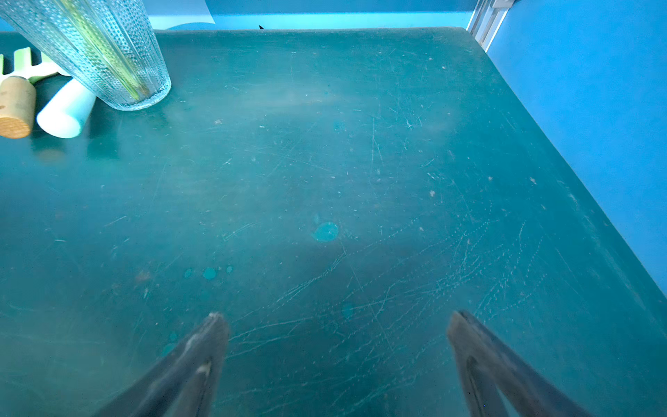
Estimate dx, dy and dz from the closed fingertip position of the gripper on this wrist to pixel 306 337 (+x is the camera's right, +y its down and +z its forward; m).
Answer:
(-0.017, 0.029, 0.047)

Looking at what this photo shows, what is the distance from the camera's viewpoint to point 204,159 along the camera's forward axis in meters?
0.211

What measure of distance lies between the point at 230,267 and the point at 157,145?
0.143m

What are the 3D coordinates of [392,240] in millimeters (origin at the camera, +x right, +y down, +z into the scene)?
(44, 30, 175)

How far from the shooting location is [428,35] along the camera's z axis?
1.151 feet

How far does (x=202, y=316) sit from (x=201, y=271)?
2.7cm

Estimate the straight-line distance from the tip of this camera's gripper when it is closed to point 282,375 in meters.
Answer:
0.065

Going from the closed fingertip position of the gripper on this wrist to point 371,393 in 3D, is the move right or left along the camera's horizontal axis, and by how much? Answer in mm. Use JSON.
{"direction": "right", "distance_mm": 20}

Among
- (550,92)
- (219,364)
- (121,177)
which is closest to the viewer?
(219,364)

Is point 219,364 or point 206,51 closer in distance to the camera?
point 219,364

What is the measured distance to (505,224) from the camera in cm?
18.6

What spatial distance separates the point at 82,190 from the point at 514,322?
0.332 m

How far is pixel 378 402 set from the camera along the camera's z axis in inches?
5.03

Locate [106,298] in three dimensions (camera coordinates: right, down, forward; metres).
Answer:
(-0.145, 0.060, 0.149)

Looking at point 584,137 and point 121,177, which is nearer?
point 121,177

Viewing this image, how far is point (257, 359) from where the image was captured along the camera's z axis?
13.6 centimetres

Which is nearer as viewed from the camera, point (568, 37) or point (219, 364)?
point (219, 364)

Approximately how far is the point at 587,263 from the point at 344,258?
178mm

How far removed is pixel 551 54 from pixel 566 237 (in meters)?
0.210

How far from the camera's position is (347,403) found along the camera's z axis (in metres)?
0.127

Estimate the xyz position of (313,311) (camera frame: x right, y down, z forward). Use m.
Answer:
(-0.012, 0.068, 0.149)

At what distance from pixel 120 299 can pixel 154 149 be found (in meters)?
0.125

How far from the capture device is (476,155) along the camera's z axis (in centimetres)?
22.5

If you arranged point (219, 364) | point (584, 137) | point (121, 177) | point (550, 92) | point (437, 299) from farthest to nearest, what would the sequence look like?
point (550, 92)
point (584, 137)
point (121, 177)
point (437, 299)
point (219, 364)

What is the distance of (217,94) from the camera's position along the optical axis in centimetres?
26.0

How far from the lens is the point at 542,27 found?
277 mm

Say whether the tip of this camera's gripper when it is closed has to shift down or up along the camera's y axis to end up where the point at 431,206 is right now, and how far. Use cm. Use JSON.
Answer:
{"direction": "up", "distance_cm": 4.4}
